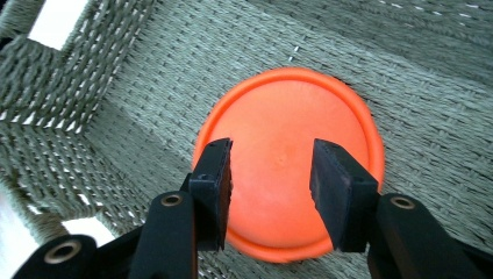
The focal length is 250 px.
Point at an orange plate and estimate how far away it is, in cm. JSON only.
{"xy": [292, 106], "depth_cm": 20.3}
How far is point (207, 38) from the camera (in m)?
0.263
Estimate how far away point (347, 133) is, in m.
0.183
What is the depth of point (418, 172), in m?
0.178
